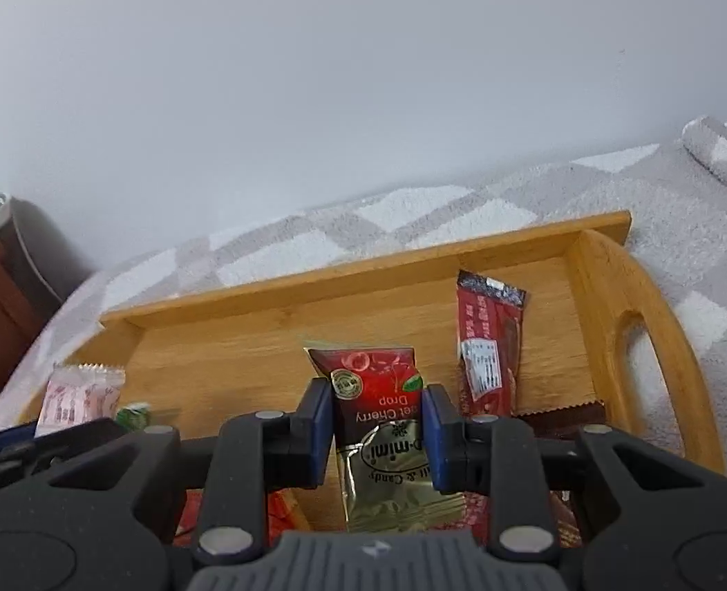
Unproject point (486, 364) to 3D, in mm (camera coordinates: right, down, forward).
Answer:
(52, 30, 213)

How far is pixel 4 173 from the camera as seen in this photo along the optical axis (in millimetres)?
542

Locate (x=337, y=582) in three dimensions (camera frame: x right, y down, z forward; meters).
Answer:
(-0.003, 0.032, 0.052)

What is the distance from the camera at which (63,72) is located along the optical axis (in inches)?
17.36

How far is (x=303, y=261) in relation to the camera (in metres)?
0.408

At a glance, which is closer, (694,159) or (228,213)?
(694,159)

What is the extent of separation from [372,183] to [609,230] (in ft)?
0.887

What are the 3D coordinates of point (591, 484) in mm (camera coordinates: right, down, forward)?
(39, 33, 78)

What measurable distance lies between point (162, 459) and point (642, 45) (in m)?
0.450

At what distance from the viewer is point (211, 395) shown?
0.948 ft

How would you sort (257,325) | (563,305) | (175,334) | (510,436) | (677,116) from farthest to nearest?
(677,116) > (175,334) > (257,325) > (563,305) > (510,436)

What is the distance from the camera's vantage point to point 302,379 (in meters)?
0.274

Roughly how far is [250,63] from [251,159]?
9.9 centimetres

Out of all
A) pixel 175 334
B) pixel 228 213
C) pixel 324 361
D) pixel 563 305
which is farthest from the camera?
pixel 228 213

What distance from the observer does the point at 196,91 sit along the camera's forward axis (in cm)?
44.5

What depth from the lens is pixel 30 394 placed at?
0.395 metres

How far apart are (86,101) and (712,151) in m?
0.586

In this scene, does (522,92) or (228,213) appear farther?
(228,213)

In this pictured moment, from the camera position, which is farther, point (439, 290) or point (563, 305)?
point (439, 290)

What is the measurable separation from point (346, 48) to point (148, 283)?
11.50 inches

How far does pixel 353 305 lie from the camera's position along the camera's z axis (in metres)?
0.307

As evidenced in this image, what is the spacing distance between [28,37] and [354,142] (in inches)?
14.97

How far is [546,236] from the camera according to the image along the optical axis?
272mm
